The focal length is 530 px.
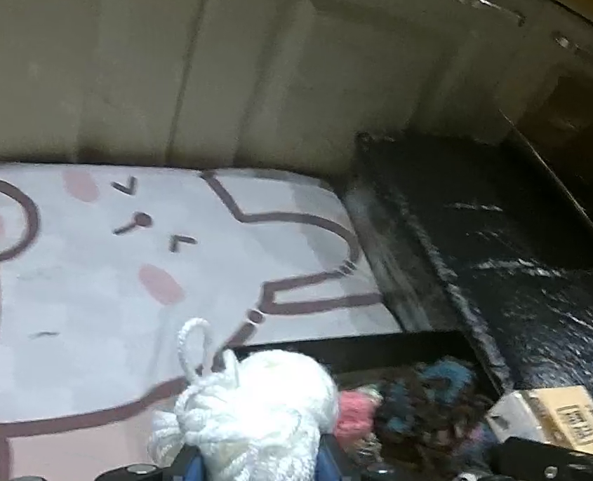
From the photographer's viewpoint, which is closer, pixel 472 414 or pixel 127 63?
pixel 472 414

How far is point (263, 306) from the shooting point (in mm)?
434

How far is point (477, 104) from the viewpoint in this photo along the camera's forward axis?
59.3cm

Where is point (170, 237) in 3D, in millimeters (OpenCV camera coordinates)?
(-112, -4, 459)

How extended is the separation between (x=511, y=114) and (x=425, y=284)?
1.023 ft

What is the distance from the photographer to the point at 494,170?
1.872ft

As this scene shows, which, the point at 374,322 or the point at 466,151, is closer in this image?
the point at 374,322

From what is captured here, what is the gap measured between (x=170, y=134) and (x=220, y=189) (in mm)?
75

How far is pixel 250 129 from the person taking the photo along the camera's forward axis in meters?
0.532

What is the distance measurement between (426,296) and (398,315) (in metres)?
0.048

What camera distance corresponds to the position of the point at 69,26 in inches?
15.23

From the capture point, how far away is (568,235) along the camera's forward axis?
525 mm

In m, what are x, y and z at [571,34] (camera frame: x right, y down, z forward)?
(0.328, -0.259, 0.535)

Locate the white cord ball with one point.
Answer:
(264, 438)

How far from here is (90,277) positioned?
1.301ft

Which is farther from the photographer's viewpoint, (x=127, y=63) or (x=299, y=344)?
(x=127, y=63)

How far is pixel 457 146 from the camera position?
0.586 meters

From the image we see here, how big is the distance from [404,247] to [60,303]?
29.8 centimetres
